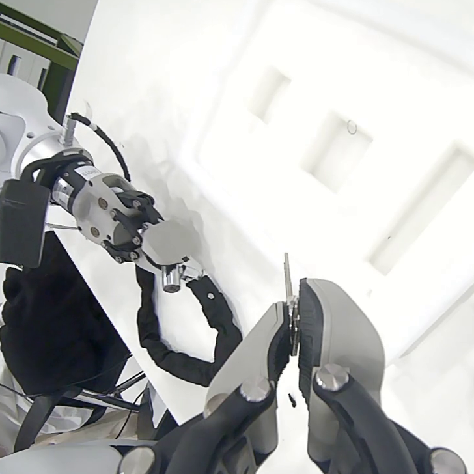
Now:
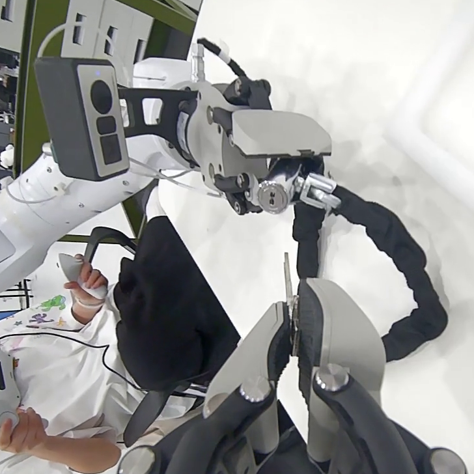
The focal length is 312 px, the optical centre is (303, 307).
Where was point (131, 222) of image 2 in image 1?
hidden
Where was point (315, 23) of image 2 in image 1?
[155, 84]
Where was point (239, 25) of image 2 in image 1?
[108, 78]
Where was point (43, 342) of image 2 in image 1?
out of view
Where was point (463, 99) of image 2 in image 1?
[215, 141]
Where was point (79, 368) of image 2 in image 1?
out of view
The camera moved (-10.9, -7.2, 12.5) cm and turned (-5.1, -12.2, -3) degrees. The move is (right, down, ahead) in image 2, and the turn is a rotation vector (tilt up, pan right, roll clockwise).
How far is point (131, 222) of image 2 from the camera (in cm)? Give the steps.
In image 1: hidden, so can't triangulate
Depth ~ 107.2 cm
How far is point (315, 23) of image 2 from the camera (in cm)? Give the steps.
In image 1: (155, 84)
Lens distortion: too large to triangulate
Depth ~ 28.9 cm
